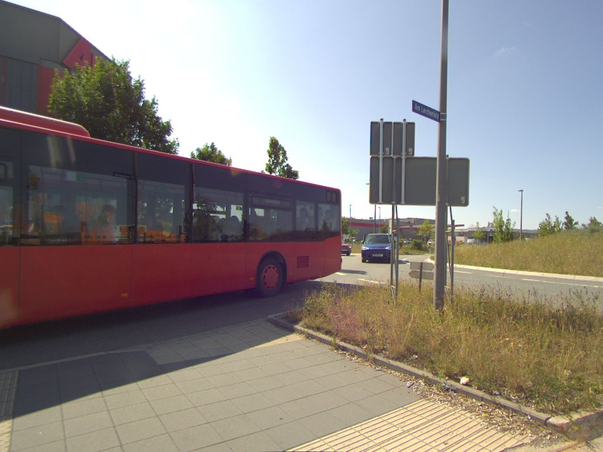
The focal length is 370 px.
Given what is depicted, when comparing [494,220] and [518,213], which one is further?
[494,220]

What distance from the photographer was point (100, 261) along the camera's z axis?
18.5 ft

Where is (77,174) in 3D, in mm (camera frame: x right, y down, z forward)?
(-4229, -925, 7073)

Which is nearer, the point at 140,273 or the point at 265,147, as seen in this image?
the point at 140,273

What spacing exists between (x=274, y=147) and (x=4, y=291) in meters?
15.1

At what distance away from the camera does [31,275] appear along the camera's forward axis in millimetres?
4910

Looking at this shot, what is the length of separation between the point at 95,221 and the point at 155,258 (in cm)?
109

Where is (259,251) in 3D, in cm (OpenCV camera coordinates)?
(-97, 55, 850)

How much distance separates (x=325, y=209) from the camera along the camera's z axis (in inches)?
433

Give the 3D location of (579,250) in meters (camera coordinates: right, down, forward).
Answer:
(11.83, 1.01, 15.63)

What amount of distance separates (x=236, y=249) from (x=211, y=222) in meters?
1.57

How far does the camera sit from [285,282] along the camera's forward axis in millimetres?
9408

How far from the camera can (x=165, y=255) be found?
6.52m

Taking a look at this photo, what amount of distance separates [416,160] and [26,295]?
664 cm

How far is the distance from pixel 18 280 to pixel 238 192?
4.96 metres

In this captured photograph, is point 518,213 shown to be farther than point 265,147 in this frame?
Yes

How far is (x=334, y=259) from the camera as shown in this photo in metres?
11.2

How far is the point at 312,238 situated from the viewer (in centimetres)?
1027

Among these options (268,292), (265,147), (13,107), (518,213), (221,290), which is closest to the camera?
(13,107)

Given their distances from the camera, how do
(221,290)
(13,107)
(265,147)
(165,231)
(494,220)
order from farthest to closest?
(494,220) → (265,147) → (221,290) → (165,231) → (13,107)

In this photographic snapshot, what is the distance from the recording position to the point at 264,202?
1206 cm

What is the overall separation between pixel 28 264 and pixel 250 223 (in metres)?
4.46

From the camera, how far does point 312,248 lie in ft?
33.6
